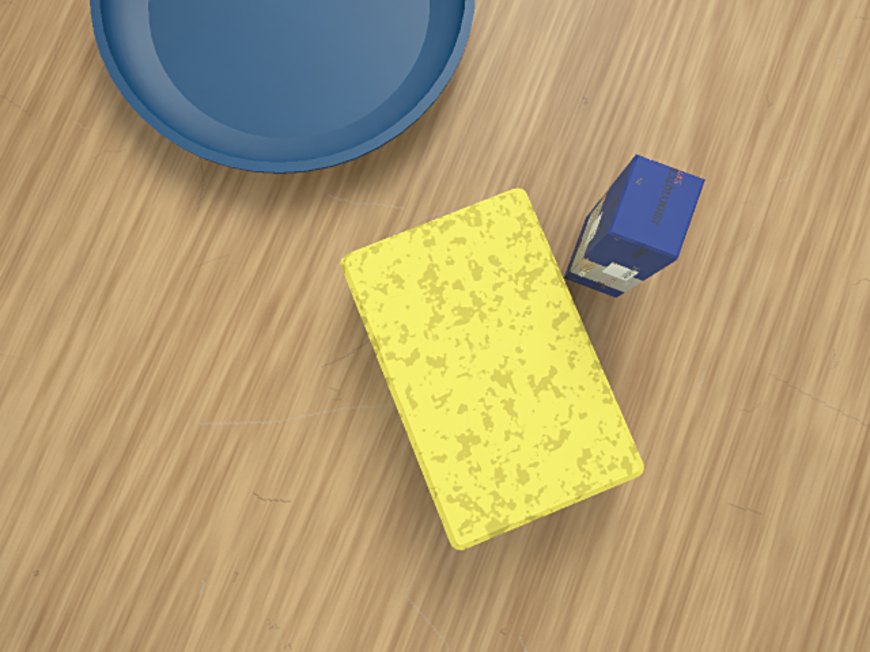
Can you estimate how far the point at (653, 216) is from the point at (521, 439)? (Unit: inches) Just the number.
3
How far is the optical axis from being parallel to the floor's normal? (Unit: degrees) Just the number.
7
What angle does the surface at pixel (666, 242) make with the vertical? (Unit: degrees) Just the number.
90
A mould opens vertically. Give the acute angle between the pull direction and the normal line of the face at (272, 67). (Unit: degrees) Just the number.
0
